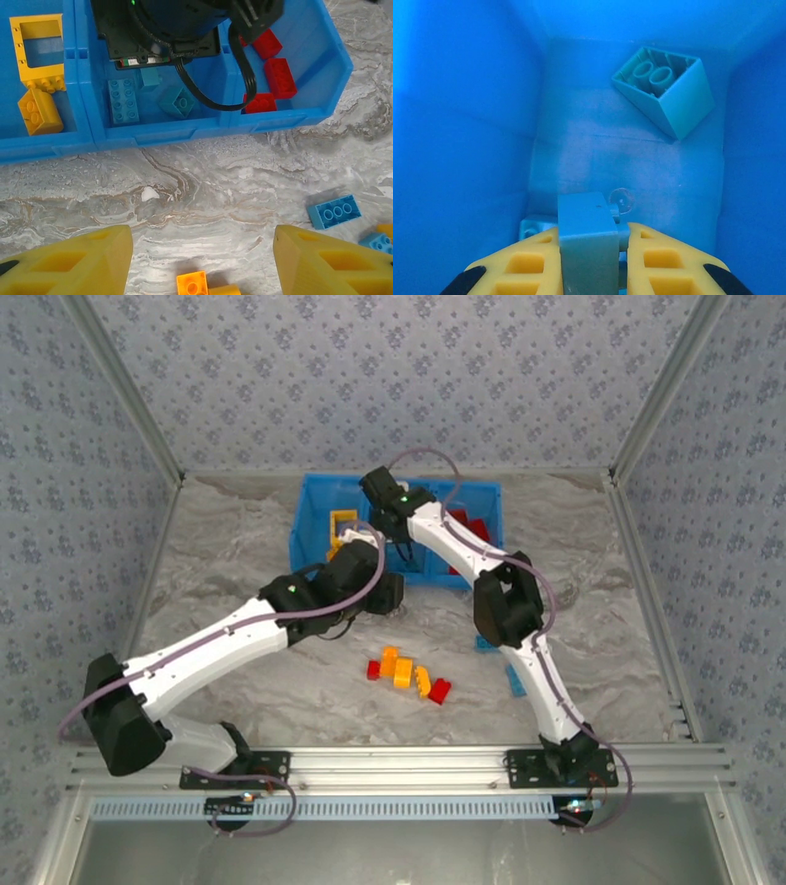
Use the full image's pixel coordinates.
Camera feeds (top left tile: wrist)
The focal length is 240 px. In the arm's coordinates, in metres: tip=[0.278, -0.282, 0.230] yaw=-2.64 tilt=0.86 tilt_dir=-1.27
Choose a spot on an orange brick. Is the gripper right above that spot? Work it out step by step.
Orange brick: at (193, 284)
Going straight down, the gripper lands at: (163, 244)
Error right in the picture ≈ 0.032 m
Error up in the picture ≈ -0.041 m
Picture right, in the arm's axes = (cos(yaw), sin(yaw)) = (cos(-2.64), sin(-2.64)) = (-0.877, -0.481)
Picture up, in the arm's axes = (-sin(yaw), cos(yaw)) = (0.481, -0.877)
Move = error right × picture right + error up × picture up = 0.032 × (-0.877, -0.481) + (-0.041) × (0.481, -0.877) = (-0.048, 0.021) m
New position = tip + move = (0.278, -0.282) + (-0.048, 0.021) = (0.230, -0.261) m
Distance to move = √((-0.048)² + 0.021²) = 0.052 m
Lined up (within 0.02 m)? 0.052 ≥ 0.02, so no
